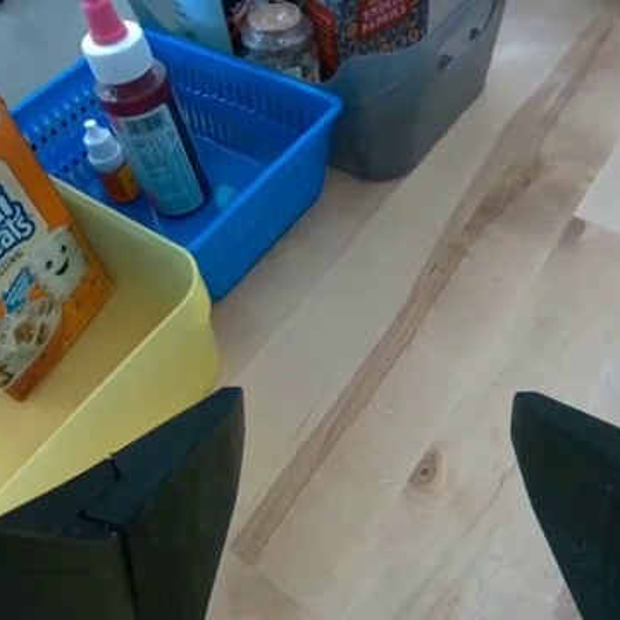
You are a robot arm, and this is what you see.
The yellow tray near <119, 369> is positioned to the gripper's left.
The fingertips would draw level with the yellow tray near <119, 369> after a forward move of 68 millimeters.
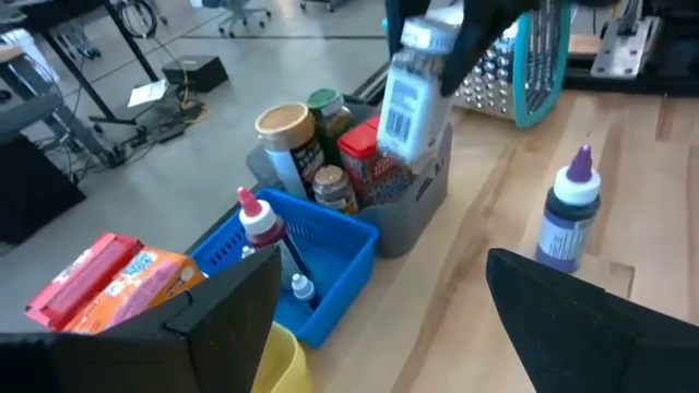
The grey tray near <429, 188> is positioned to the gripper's right.
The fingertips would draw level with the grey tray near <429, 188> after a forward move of 222 millimeters.
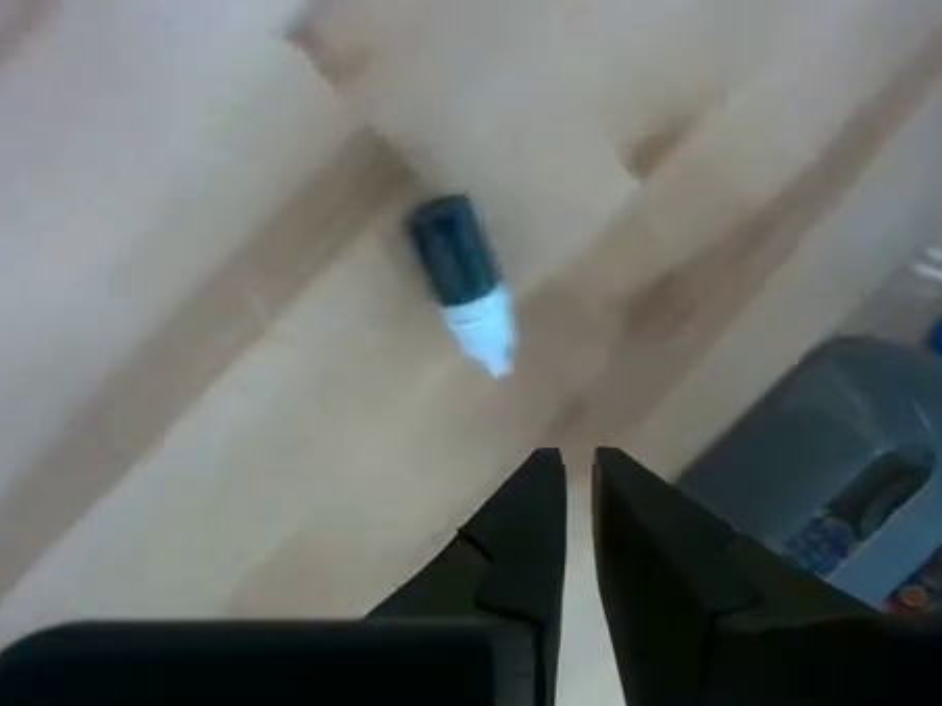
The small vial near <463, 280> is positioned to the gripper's left.
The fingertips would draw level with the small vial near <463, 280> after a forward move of 71 millimeters.
